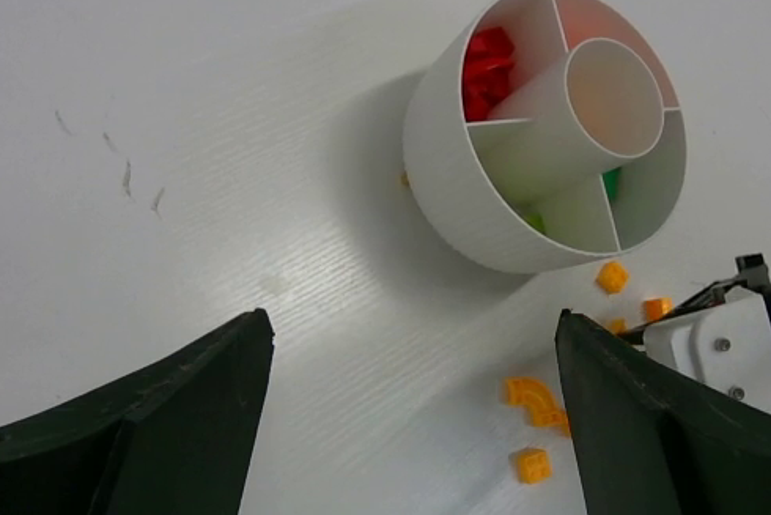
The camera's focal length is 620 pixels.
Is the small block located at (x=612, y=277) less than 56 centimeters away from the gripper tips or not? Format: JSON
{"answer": true}
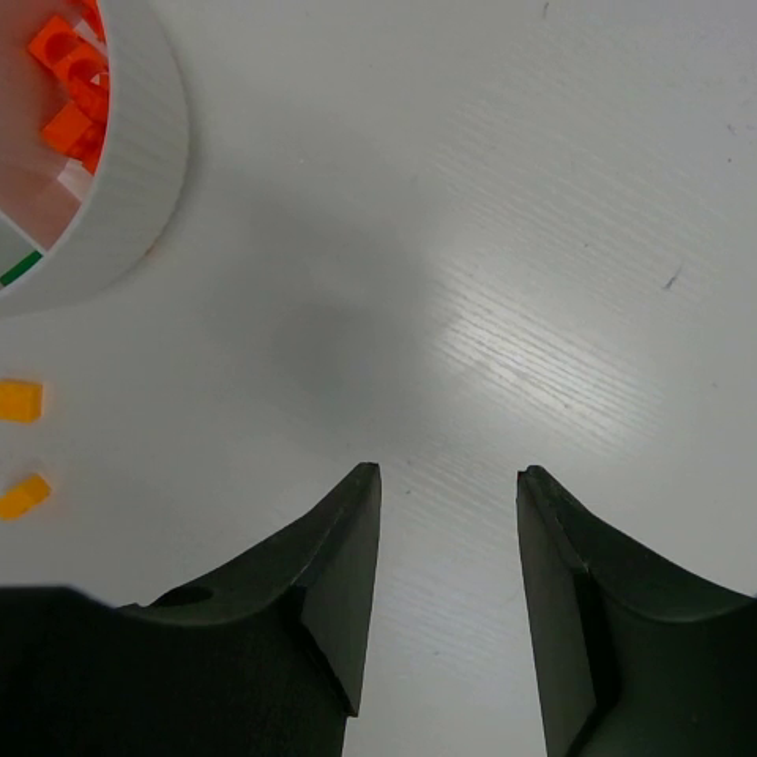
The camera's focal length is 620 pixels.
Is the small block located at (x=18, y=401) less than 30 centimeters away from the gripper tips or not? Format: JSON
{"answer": true}
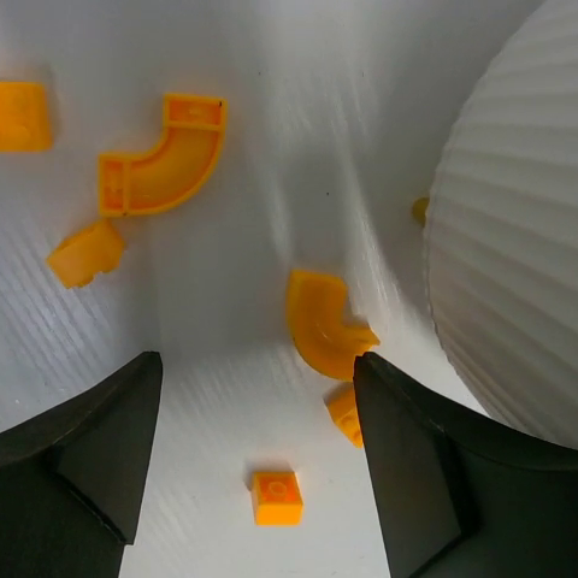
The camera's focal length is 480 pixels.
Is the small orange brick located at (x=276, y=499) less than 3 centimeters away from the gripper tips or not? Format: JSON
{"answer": false}
